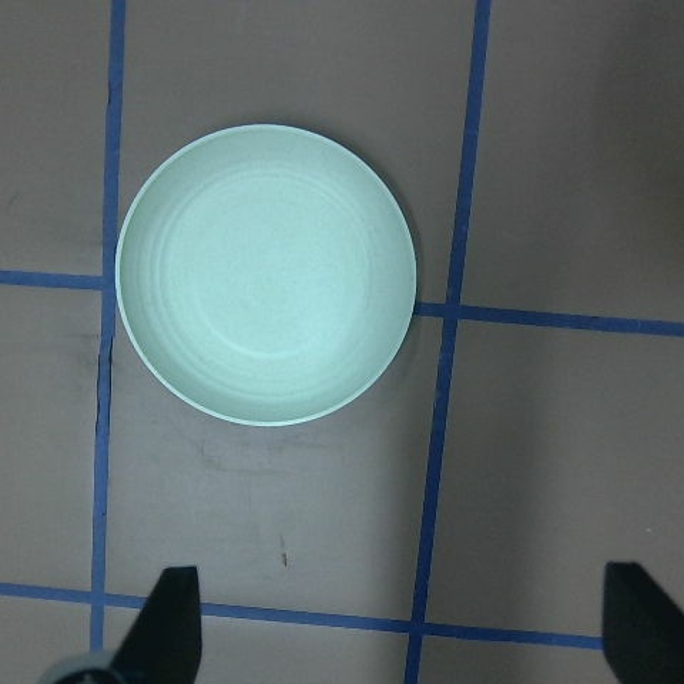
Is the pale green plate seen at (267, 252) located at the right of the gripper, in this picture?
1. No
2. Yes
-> 1
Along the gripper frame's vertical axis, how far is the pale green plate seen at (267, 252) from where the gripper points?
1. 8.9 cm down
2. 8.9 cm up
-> 2
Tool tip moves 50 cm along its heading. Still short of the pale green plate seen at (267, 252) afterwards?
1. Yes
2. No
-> 2
